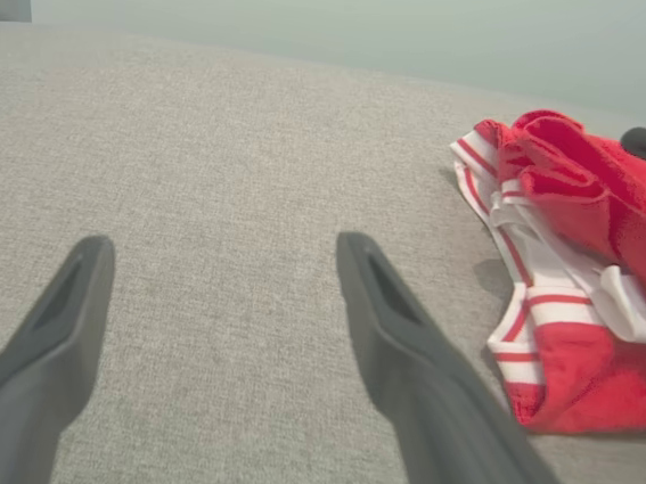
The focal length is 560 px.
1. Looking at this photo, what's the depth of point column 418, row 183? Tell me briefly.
13.1 in or so.
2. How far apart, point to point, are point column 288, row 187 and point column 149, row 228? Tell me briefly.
Just about 3.2 in.
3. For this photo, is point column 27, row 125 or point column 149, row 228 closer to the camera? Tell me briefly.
Point column 149, row 228 sits closer.
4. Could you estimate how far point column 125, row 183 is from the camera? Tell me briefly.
That's 10.9 in.
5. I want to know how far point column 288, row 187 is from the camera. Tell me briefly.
It's 11.9 in away.
